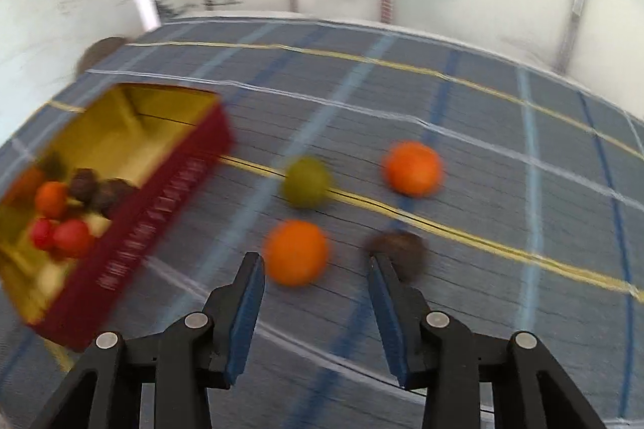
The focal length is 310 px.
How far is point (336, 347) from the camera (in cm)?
15.3
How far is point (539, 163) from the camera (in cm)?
23.1
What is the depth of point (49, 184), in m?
0.210
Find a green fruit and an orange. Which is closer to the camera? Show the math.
Green fruit: pixel (307, 179), depth: about 20.1 cm
Orange: pixel (296, 248), depth: about 16.8 cm
Comparison: 16.8 < 20.1
Closer: orange
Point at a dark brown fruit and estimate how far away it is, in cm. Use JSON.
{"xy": [405, 248], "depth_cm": 16.7}
